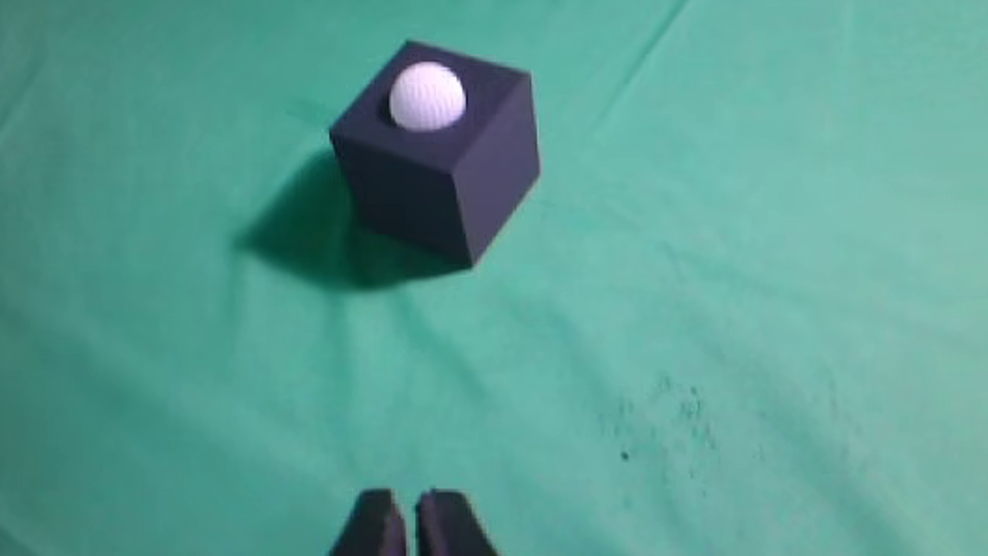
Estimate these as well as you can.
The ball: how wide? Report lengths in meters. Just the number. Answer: 0.04
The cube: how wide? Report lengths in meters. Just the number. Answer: 0.11
